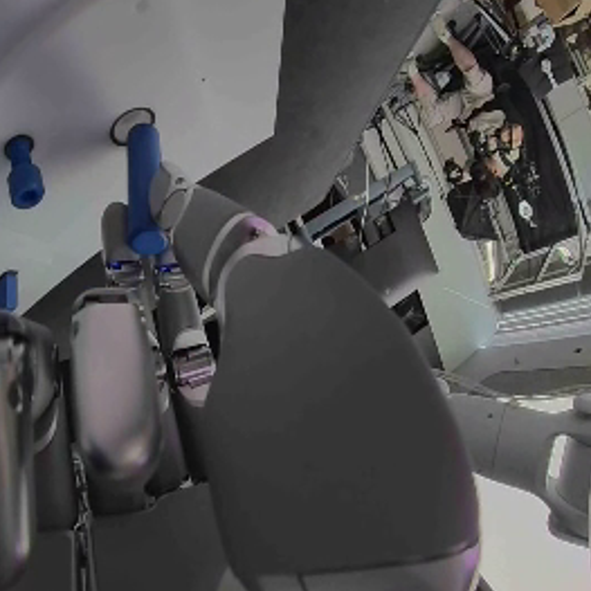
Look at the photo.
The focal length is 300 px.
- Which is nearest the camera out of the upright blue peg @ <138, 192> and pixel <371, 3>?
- the upright blue peg @ <138, 192>
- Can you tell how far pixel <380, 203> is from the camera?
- approx. 1.470 m
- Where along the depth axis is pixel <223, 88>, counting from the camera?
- approx. 0.144 m
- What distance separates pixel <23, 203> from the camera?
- approx. 0.076 m
